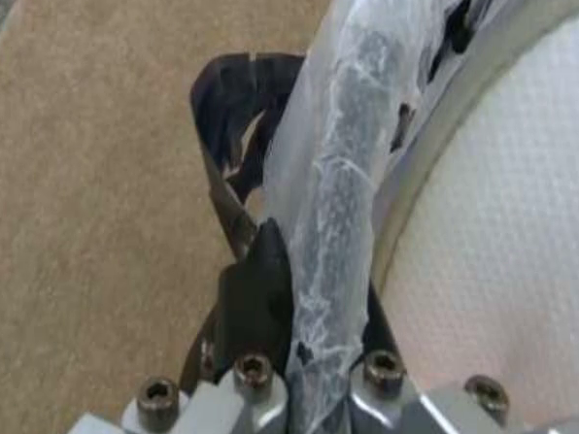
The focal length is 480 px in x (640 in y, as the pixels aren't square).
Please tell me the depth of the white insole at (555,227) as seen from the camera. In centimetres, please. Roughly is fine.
15 centimetres.

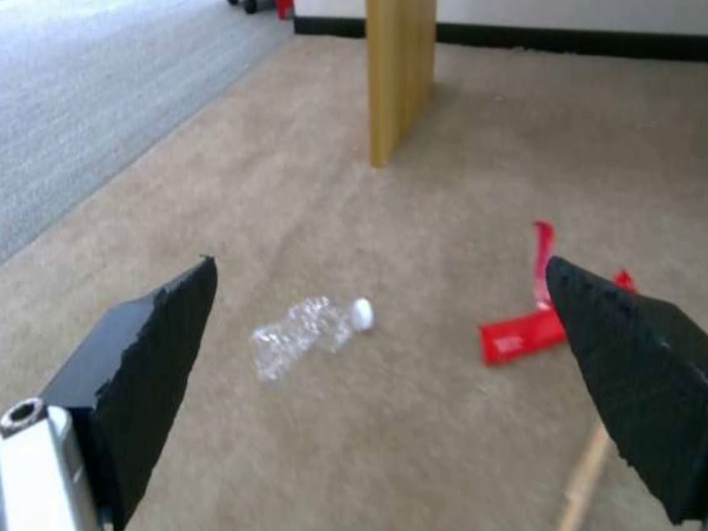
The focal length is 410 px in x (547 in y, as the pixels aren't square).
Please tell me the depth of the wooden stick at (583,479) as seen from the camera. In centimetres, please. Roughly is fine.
39 centimetres.

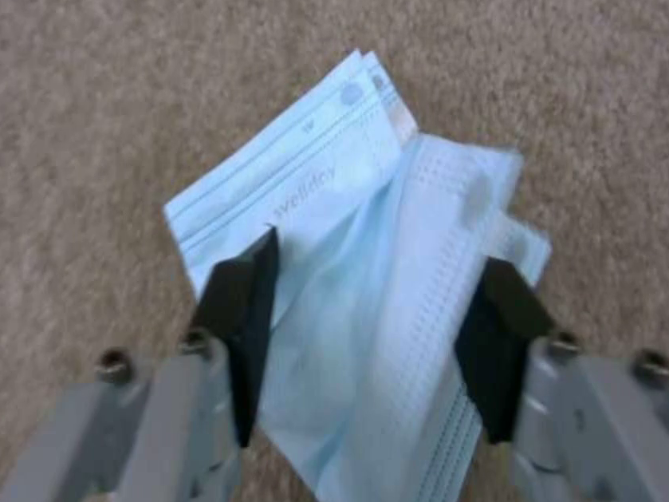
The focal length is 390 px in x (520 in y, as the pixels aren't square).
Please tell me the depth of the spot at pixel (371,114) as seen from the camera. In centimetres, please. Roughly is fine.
15 centimetres.

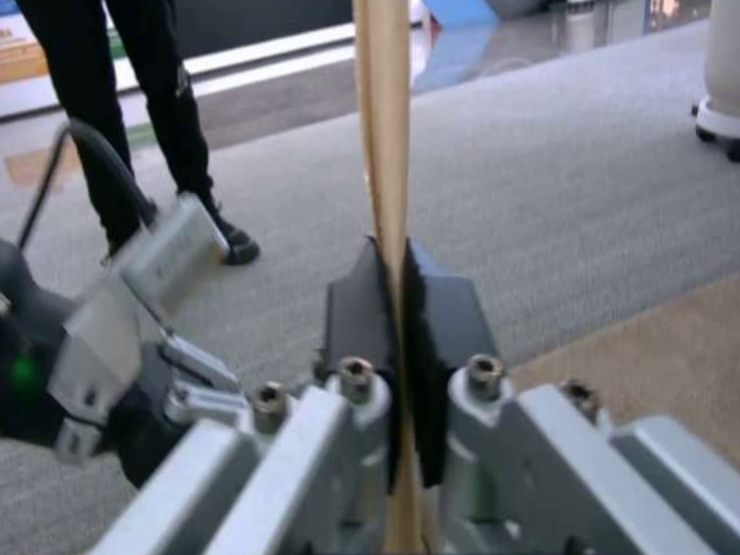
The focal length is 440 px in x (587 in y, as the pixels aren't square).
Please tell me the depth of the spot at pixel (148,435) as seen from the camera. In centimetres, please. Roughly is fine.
16 centimetres.

